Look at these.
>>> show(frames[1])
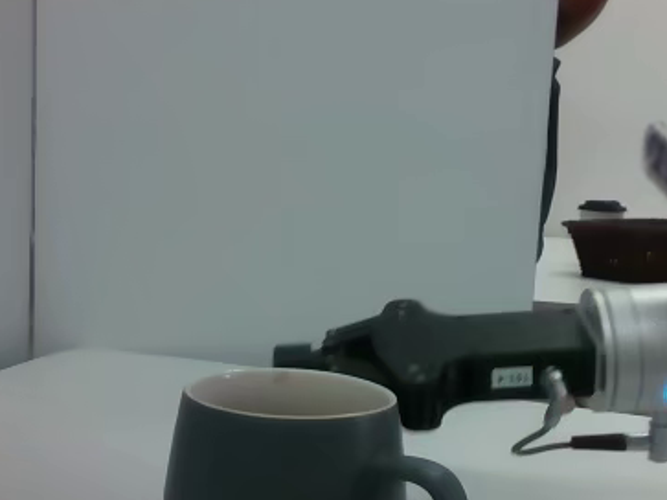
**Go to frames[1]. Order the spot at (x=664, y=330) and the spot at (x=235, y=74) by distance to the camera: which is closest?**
spot at (x=664, y=330)

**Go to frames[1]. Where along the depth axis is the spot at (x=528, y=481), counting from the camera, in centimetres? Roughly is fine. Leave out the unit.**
63

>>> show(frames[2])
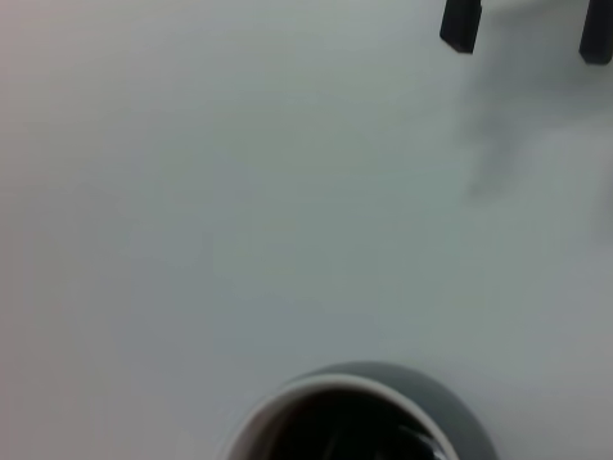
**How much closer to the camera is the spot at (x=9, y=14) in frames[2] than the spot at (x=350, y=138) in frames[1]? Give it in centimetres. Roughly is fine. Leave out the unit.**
41

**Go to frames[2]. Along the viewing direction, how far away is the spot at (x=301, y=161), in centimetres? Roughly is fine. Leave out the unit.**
35

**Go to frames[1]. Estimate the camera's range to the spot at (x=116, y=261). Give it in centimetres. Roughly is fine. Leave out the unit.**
88

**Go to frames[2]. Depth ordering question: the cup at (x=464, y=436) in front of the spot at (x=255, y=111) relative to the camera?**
yes

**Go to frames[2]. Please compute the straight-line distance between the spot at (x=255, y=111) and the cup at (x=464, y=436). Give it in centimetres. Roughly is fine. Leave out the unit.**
17

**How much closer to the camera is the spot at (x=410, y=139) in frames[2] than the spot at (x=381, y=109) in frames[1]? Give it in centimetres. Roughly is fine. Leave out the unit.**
47

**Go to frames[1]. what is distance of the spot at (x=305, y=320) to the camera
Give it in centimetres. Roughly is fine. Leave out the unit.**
86

